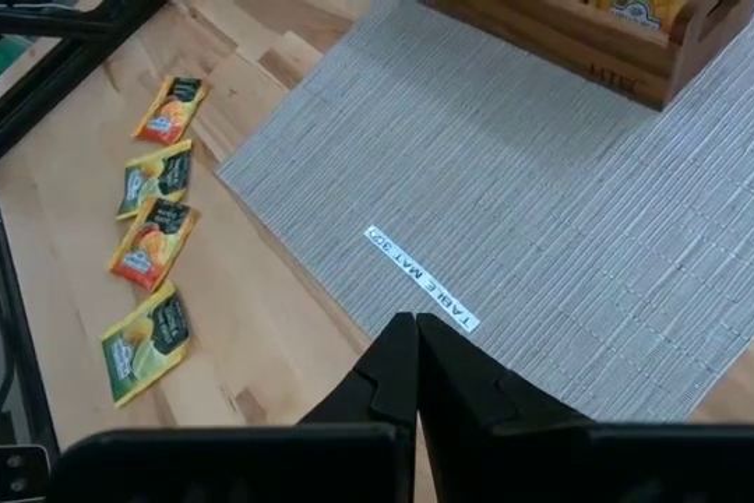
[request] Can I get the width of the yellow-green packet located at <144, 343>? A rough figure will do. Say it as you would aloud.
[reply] Eight centimetres
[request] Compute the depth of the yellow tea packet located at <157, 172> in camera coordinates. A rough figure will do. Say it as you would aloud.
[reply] Forty-two centimetres
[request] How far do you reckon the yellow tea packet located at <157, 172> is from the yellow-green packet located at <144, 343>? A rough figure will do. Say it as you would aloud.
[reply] Sixteen centimetres
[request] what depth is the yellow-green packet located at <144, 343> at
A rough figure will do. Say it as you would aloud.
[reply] Thirty-four centimetres
